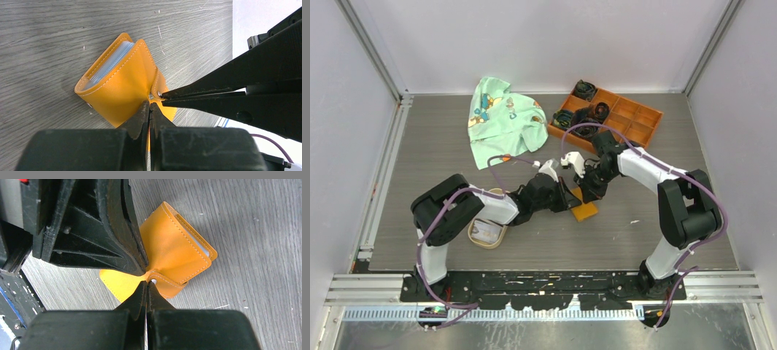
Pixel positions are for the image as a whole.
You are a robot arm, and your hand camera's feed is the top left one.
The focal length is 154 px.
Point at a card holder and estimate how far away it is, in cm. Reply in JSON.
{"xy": [121, 81], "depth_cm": 11.9}
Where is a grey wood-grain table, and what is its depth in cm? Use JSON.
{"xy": [42, 35], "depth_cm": 10.1}
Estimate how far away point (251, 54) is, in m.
0.081
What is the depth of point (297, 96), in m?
0.061
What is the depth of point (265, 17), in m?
0.427
